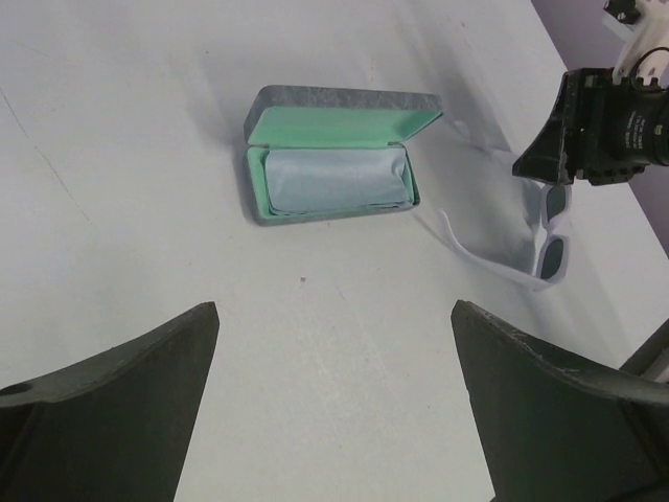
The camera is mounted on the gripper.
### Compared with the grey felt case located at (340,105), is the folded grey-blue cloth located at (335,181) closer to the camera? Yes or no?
No

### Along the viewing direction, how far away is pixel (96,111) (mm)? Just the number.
305

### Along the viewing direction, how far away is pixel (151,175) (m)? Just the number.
0.31

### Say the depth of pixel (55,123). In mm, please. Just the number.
291

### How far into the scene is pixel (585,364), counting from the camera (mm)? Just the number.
88

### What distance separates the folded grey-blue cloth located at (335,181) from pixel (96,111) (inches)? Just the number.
8

